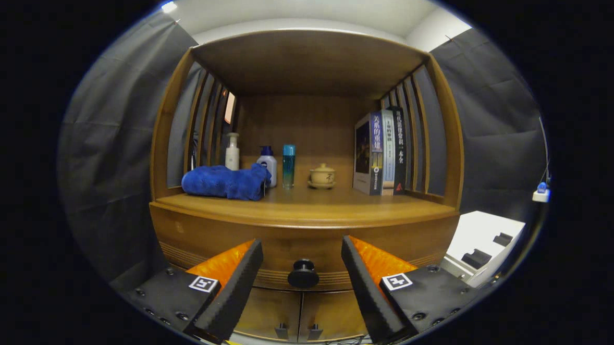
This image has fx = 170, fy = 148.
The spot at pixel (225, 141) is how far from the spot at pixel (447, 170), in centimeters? Approximately 63.8 cm.
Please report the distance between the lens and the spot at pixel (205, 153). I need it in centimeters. Approximately 41.9 cm.
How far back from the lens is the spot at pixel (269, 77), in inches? Approximately 17.8 in.
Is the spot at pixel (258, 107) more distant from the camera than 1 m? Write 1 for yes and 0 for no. 0
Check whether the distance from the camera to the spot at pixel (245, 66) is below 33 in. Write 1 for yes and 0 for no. 1
